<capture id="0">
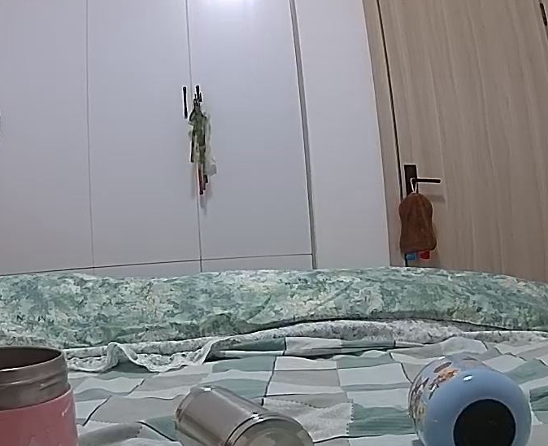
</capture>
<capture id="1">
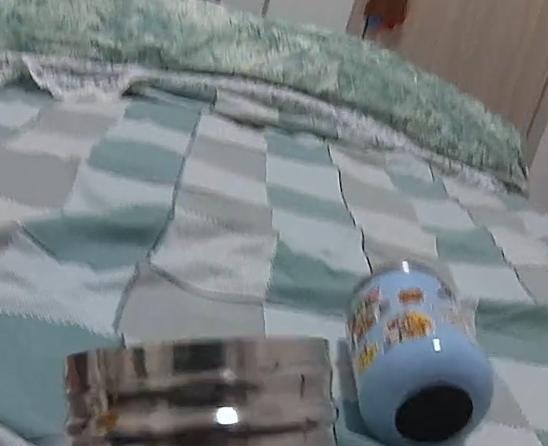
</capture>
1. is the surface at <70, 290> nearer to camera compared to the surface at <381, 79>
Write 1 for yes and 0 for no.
1
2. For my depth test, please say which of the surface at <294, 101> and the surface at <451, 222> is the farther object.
My answer is the surface at <294, 101>.
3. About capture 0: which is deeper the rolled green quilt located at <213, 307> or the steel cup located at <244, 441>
The farther one is the rolled green quilt.
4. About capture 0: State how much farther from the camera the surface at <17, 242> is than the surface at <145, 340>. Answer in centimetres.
Around 117.8 cm, I think.
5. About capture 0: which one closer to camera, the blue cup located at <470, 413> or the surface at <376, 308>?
Closer: the blue cup located at <470, 413>
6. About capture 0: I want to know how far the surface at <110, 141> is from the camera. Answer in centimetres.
Close to 232.8 cm.
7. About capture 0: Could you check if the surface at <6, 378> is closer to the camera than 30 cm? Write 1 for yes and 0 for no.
1
